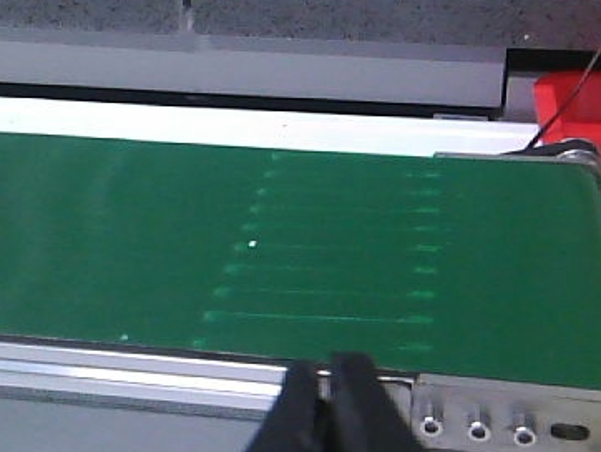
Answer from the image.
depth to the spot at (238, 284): 30.0 centimeters.
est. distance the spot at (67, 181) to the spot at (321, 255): 13.0 centimeters.
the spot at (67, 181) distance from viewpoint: 37.0 centimeters.
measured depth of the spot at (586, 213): 32.9 centimeters.
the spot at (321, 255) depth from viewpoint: 31.4 centimeters.
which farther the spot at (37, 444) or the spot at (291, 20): The spot at (291, 20).
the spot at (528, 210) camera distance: 33.2 centimeters.
